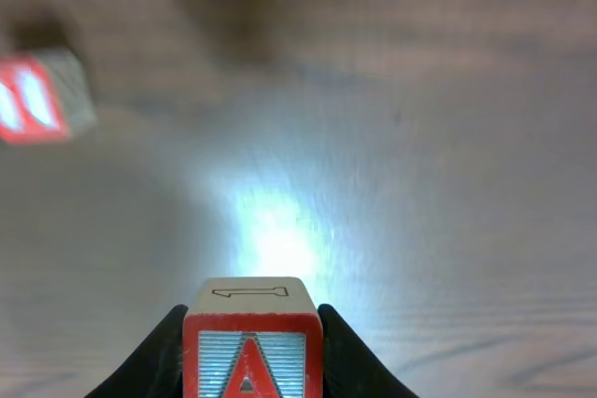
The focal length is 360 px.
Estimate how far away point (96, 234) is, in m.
0.21
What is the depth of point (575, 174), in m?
0.18
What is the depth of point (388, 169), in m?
0.18
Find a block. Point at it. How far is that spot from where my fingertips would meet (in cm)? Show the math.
Where the fingertips would meet: at (242, 326), depth ≈ 9.5 cm
Block: at (251, 338), depth ≈ 7.6 cm
Ahead = object depth − fingertip depth = 7.6 − 9.5 = -1.9 cm
Right of the fingertips ≈ 0.2 cm
Down from the fingertips ≈ -0.4 cm
Total distance = √(ahead² + right² + down²) = √((-1.9)² + 0.2² + (-0.4)²) = 2.0 cm
